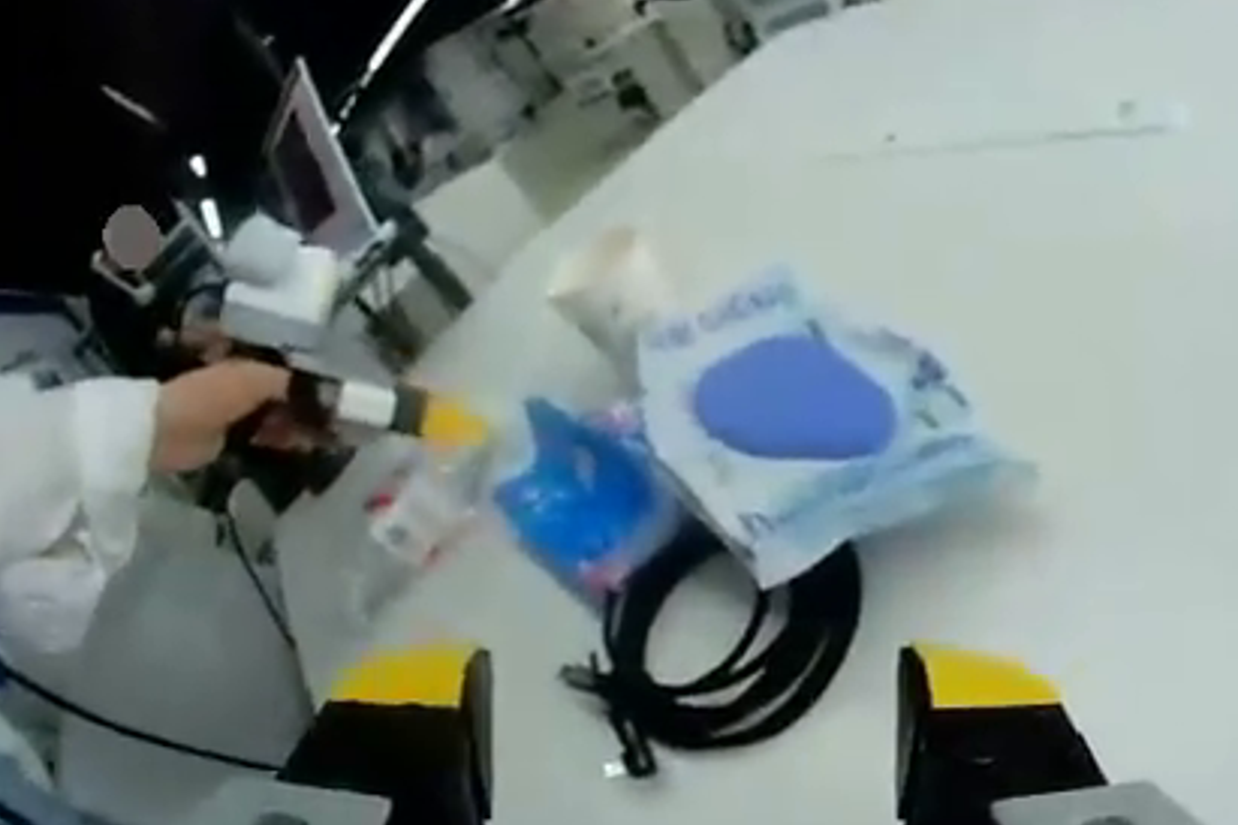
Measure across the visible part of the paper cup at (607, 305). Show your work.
Physical size: about 6.3 cm
Opposite edges: (581, 333), (653, 257)
Size in the image = sqrt((653 - 581)^2 + (333 - 257)^2) = 105 px
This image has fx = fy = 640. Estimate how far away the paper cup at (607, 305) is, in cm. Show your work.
Distance = focal length * physical size / size in the image = 640 * 6.3 / 105 = 38.4 cm
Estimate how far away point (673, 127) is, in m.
0.93
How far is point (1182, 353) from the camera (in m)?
0.20
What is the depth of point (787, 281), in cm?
37.5
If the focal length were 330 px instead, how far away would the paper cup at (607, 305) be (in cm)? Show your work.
Distance = focal length * physical size / size in the image = 330 * 6.3 / 105 = 19.8 cm
